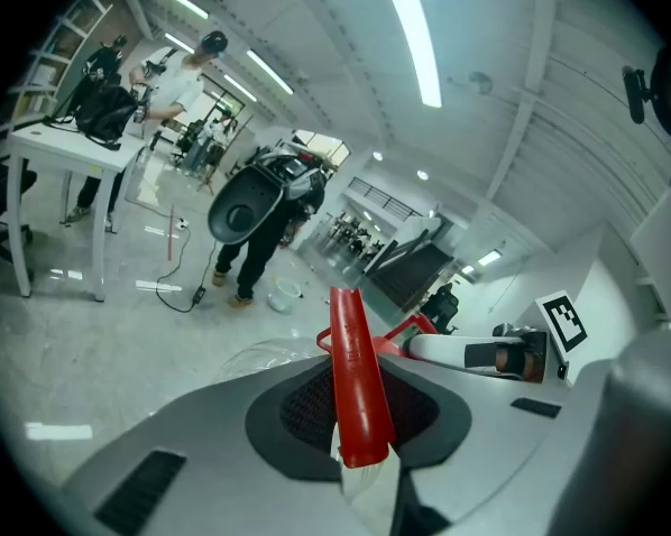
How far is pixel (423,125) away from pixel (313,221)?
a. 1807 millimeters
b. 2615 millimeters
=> b.
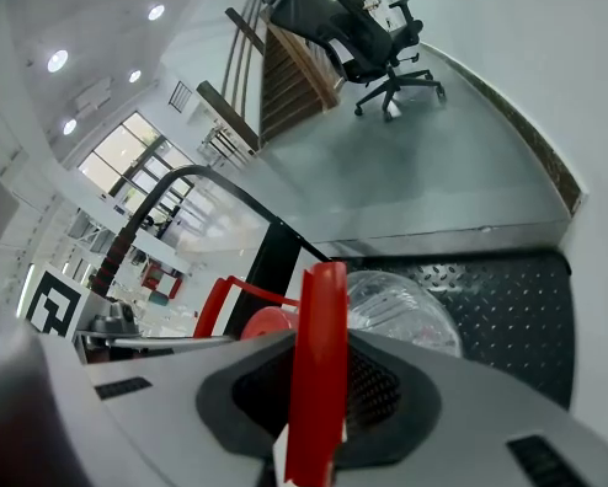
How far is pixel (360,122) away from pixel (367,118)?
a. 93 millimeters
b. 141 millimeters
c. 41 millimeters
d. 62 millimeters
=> d.
